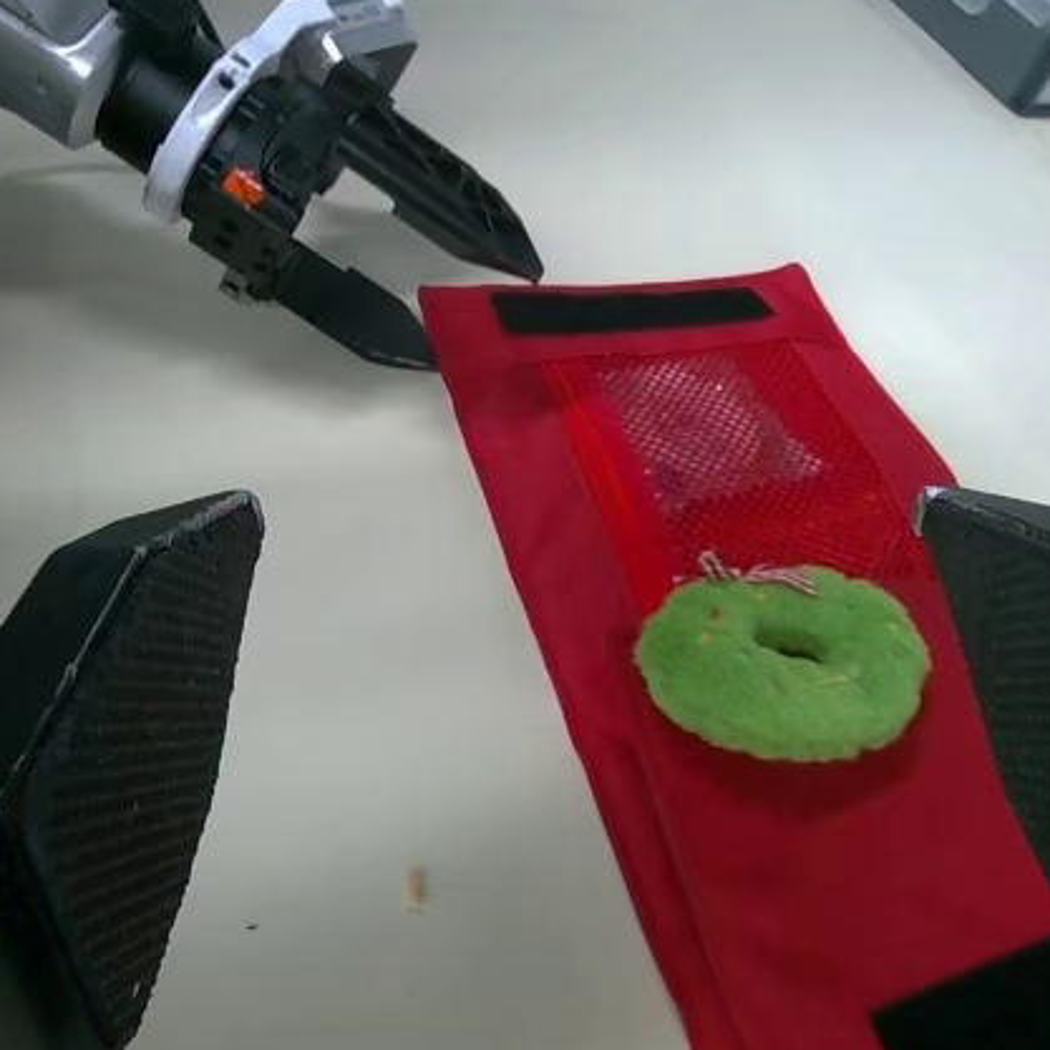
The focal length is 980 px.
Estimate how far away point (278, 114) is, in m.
0.299
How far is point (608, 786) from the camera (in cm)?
27.6
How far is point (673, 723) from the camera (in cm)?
28.5
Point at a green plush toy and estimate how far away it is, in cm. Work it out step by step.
Location: (779, 663)
Endpoints: (644, 625), (920, 694)
Size in the image = sqrt((920 - 644)^2 + (694 - 625)^2) = 284 px
Real size: about 7.7 cm
Depth = focal length * real size / size in the image = 980 * 7.7 / 284 = 26.6 cm
